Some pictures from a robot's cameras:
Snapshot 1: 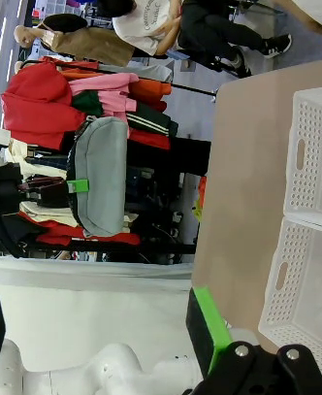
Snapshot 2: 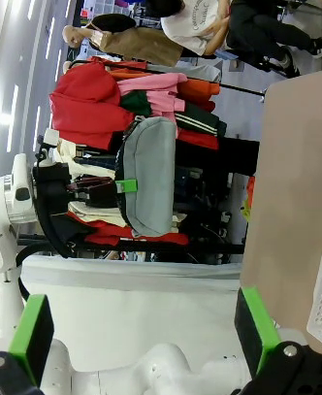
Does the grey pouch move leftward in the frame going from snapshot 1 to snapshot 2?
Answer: No.
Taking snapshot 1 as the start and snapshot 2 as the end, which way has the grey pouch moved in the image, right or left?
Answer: Right.
